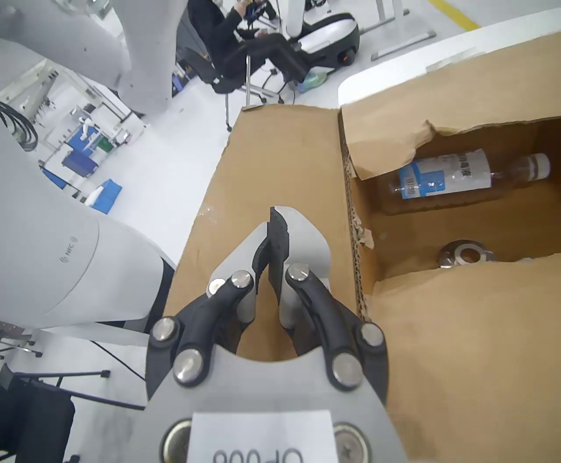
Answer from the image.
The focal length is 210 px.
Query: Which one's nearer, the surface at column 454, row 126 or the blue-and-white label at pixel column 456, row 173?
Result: surface at column 454, row 126
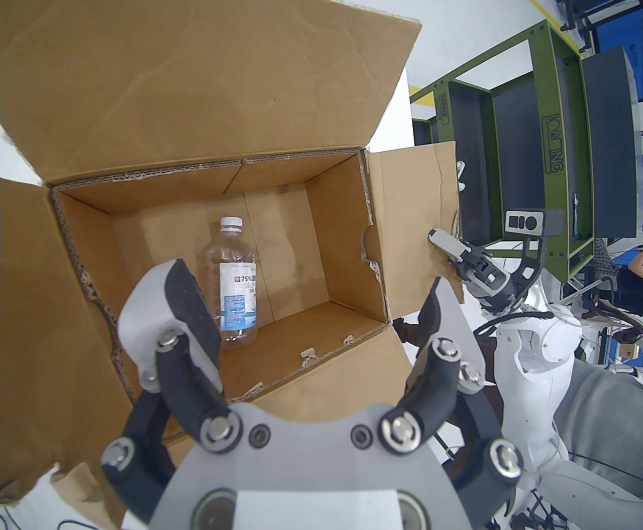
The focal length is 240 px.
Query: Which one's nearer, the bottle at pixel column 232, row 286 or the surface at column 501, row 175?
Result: bottle at pixel column 232, row 286
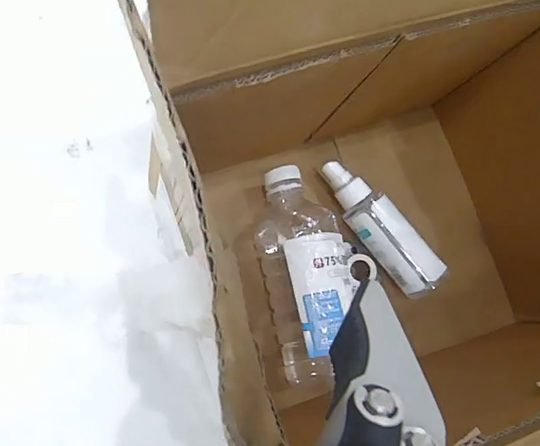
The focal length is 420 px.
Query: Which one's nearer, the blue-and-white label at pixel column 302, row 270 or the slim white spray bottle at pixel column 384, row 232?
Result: blue-and-white label
